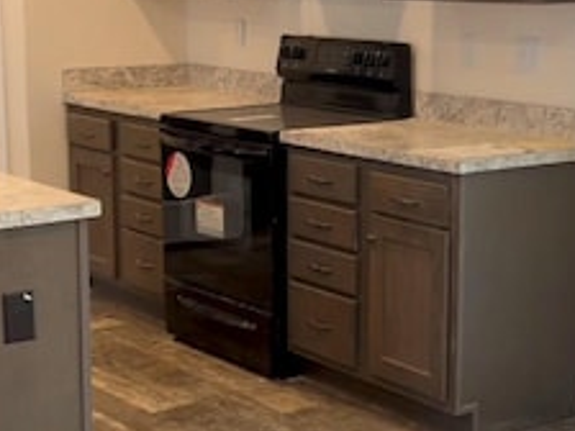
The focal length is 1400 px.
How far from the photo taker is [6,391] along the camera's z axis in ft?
10.9

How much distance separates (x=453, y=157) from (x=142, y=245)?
6.61ft

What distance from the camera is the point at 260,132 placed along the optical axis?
4.89 m

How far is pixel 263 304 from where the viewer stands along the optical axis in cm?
498

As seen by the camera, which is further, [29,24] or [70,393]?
[29,24]

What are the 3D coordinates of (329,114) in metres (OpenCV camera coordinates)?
(0.16, -0.39, 5.36)

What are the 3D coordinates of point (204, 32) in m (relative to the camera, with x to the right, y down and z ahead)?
(-0.38, -0.85, 6.47)

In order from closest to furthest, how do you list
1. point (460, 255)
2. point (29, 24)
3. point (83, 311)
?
1. point (83, 311)
2. point (460, 255)
3. point (29, 24)

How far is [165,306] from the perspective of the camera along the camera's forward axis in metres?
5.68

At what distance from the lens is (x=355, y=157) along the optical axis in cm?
449

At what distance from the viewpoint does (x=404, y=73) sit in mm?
5158

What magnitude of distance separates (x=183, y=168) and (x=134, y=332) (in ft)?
2.59

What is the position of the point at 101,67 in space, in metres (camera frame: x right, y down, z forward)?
(-0.85, -0.67, 6.41)

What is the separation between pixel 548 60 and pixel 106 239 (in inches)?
90.6

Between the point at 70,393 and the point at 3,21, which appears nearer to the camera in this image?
the point at 70,393

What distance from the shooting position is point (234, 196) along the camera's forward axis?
5040mm

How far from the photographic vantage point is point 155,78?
6.54 metres

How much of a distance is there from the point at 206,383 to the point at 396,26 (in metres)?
1.50

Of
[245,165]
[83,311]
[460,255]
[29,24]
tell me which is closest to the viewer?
[83,311]

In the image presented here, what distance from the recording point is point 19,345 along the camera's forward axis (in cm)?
332

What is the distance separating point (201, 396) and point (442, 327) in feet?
3.30

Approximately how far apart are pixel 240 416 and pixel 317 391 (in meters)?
0.37

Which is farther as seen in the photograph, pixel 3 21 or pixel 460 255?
pixel 3 21
